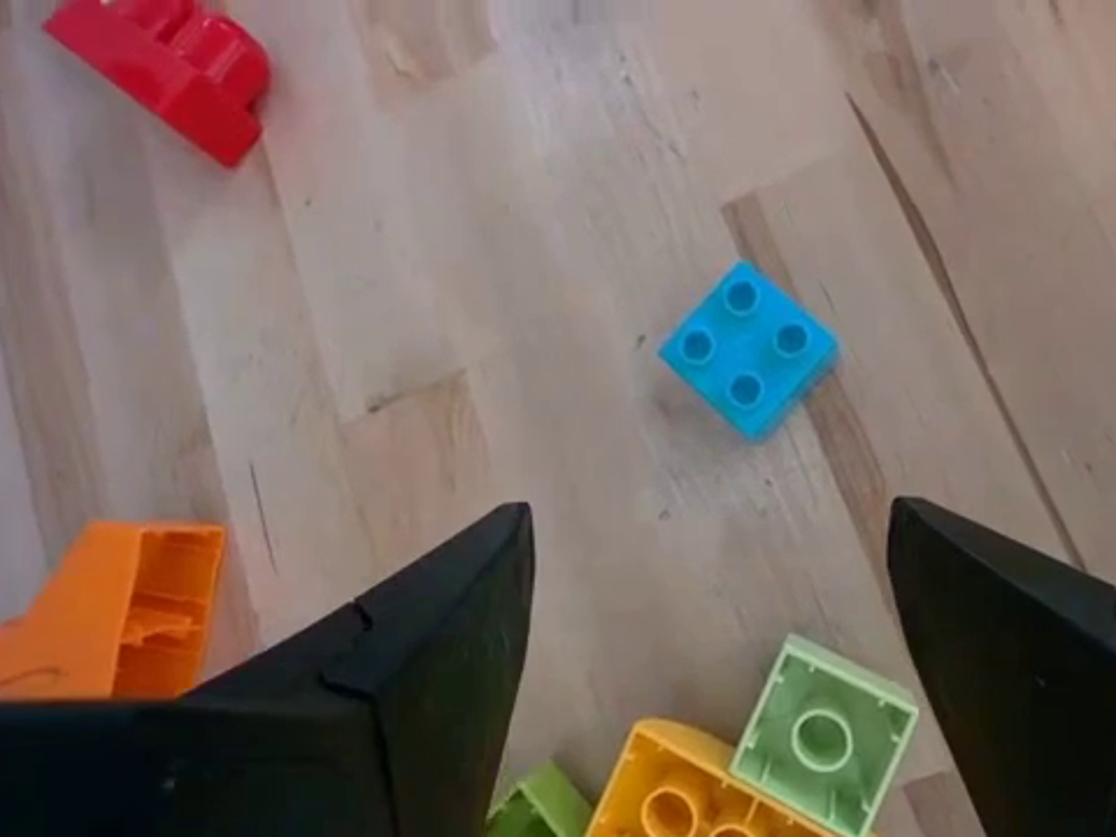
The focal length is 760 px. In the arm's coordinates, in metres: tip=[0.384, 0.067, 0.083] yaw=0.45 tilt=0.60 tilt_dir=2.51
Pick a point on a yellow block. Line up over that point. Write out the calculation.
Yellow block: at (682, 798)
Where the gripper would land: (804, 541)
Error right in the image ≈ -0.028 m
Error up in the image ≈ -0.060 m
Image right, in the arm's axes = (cos(yaw), sin(yaw)) = (cos(0.45), sin(0.45)) = (0.900, 0.435)
Image up, in the arm's axes = (-sin(yaw), cos(yaw)) = (-0.435, 0.900)
Move = error right * image right + error up * image up = -0.028 * (0.900, 0.435) + (-0.060) * (-0.435, 0.900) = (0.001, -0.066) m
Target = tip + move = (0.384, 0.067) + (0.001, -0.066) = (0.385, 0.001) m
Length of the move = sqrt(0.001^2 + (-0.066)^2) = 0.066 m
Lined up already (within 0.02 m)? 0.066 >= 0.02, so no
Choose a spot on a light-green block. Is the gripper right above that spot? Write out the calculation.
Light-green block: at (824, 733)
Where the gripper would land: (804, 541)
Error right in the image ≈ 0.006 m
Error up in the image ≈ -0.043 m
Image right, in the arm's axes = (cos(yaw), sin(yaw)) = (cos(0.45), sin(0.45)) = (0.900, 0.435)
Image up, in the arm's axes = (-sin(yaw), cos(yaw)) = (-0.435, 0.900)
Move = error right * image right + error up * image up = 0.006 * (0.900, 0.435) + (-0.043) * (-0.435, 0.900) = (0.024, -0.036) m
Target = tip + move = (0.384, 0.067) + (0.024, -0.036) = (0.408, 0.031) m
Length of the move = sqrt(0.024^2 + (-0.036)^2) = 0.043 m
Lined up (within 0.02 m)? 0.043 >= 0.02, so no
